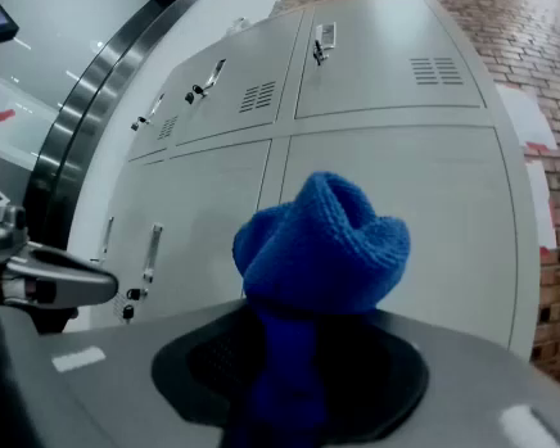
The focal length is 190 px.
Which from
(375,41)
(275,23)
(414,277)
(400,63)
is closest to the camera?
(414,277)

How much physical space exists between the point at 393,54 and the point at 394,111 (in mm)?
127

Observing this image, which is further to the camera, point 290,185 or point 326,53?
point 326,53

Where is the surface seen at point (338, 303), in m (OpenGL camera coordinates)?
(0.020, -0.028, -0.064)

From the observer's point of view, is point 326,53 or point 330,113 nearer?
point 330,113

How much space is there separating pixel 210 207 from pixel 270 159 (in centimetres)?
11.8

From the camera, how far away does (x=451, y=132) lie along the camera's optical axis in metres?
0.156

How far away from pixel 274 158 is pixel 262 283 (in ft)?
0.690

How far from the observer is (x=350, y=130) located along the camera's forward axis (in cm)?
21.4

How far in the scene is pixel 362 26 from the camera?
0.242 m

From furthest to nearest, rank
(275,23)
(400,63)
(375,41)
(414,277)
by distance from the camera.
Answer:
1. (275,23)
2. (375,41)
3. (400,63)
4. (414,277)

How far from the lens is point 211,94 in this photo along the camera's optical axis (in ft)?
1.260

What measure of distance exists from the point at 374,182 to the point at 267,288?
0.168 m

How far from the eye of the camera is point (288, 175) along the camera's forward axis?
239 mm

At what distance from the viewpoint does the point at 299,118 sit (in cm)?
25.4

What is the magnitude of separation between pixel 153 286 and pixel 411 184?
0.419m

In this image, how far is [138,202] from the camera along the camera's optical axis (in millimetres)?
413

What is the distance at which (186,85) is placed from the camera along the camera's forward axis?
0.473m

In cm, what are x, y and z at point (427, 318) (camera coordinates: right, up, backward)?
(12.9, -9.0, -14.1)

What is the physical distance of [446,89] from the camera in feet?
0.534

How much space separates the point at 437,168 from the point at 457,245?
0.267 feet

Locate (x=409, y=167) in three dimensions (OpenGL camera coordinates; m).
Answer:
(0.137, 0.058, -0.175)

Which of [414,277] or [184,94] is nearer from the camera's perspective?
[414,277]
